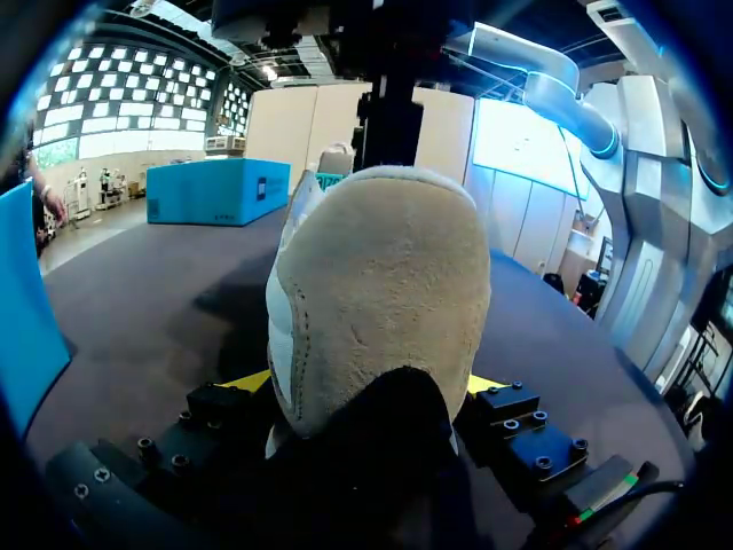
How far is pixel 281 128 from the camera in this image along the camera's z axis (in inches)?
84.17

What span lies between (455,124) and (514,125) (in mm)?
574

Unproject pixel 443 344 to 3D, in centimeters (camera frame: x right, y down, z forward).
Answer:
(2.4, 1.9, 6.8)

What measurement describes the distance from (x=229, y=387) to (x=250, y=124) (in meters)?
3.013

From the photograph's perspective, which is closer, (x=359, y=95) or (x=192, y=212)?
(x=192, y=212)

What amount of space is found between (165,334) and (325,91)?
270.1cm

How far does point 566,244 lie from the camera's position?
219.8 cm

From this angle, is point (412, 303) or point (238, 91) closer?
point (412, 303)

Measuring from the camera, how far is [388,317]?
0.212 ft

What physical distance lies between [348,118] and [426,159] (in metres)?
0.887

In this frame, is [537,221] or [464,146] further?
[537,221]

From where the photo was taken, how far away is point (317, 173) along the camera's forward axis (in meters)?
1.693

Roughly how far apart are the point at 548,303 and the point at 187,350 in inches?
18.27

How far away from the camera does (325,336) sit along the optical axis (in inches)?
2.60

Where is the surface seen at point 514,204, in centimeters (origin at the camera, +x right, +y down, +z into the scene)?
(156.5, -79.3, 208.3)

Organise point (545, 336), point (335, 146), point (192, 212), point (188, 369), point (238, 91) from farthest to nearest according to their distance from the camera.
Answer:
point (238, 91)
point (335, 146)
point (192, 212)
point (545, 336)
point (188, 369)

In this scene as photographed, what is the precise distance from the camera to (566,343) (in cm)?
20.9

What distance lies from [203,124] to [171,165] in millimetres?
5710

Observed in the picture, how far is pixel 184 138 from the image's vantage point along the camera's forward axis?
11.276ft

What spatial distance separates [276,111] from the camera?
2058mm

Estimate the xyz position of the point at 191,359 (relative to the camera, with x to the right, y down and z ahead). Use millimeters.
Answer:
(-120, 54, 130)

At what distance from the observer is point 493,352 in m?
0.189

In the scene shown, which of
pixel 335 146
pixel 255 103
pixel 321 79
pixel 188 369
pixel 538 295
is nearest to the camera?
pixel 188 369
